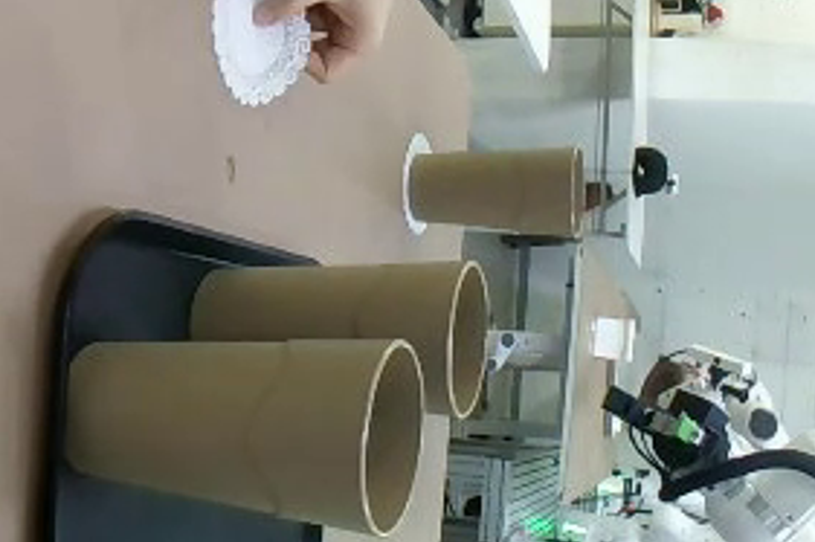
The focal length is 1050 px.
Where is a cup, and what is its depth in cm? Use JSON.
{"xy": [303, 430], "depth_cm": 42.7}
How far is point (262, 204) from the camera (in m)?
0.684
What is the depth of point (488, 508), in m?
2.561
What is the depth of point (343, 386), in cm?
42.7
